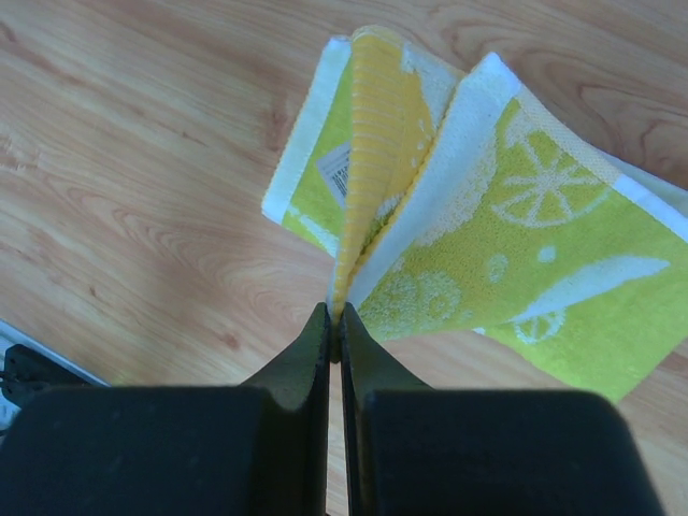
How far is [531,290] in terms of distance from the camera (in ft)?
0.734

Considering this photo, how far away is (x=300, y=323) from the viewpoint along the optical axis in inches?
12.04

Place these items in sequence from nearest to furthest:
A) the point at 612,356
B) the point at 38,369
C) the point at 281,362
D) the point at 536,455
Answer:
the point at 536,455
the point at 281,362
the point at 612,356
the point at 38,369

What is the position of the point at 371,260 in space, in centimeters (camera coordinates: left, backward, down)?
(-1.3, -16.9, 0.2)

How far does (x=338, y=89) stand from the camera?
0.778ft

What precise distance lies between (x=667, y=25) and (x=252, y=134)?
8.92 inches

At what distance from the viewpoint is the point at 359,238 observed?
0.517 ft

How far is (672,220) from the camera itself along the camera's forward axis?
0.204 metres

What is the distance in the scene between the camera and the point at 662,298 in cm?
21.9

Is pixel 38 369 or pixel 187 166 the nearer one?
pixel 187 166

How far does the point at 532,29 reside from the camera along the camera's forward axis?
211 millimetres

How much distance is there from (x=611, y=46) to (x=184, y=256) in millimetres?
294

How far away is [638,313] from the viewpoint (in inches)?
8.86

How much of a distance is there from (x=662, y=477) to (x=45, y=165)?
1.621ft

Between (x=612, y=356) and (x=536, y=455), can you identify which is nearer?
(x=536, y=455)

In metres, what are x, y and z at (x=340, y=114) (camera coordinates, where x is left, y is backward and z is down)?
(-0.001, -0.241, -0.082)

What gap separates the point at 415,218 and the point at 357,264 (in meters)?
0.044

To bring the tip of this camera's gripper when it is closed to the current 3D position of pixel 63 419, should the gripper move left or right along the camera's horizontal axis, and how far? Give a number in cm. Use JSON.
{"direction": "left", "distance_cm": 2.1}

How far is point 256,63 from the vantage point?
9.95 inches

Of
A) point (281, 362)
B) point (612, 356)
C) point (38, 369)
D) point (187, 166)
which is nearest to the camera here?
point (281, 362)

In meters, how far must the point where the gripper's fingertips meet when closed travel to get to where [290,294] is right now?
0.155

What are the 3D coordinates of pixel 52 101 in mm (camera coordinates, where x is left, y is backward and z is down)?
(209, -299, -113)

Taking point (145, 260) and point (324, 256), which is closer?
point (324, 256)

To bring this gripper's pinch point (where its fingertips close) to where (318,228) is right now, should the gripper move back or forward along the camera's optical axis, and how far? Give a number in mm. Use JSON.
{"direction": "forward", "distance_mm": 108}

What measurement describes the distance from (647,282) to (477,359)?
0.109 m

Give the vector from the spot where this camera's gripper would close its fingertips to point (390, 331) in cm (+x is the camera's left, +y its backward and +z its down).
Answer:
(-2.5, -4.9, 1.5)

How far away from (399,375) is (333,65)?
199mm
